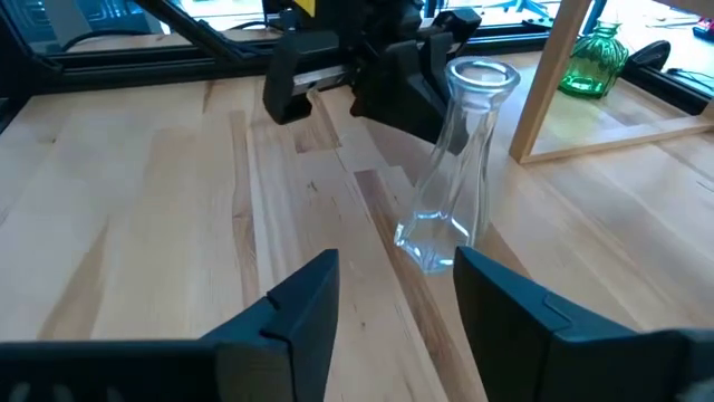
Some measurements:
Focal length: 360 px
- What distance separates the spot at (x=98, y=206) from the camera, in cm?
= 28.1
- How much extra depth does the green vase at (x=594, y=56) have over the spot at (x=504, y=334), in cm?
= 35.1
- How far into the scene is the shelf leg at (x=552, y=78), counting from the camera, in cm?
= 28.1
- depth of the spot at (x=630, y=78)
(in cm)
= 47.4
- Assess if the spot at (x=694, y=278) is at a larger distance from the camera than the spot at (x=60, y=315). Write 1 for yes and 0 for no.
= 1
- Who's farther from the camera here, the spot at (x=357, y=318) or the spot at (x=697, y=259)?
= spot at (x=697, y=259)
- Can you estimate how far the spot at (x=697, y=259) is from the spot at (x=357, y=318), in cm?
= 24.9
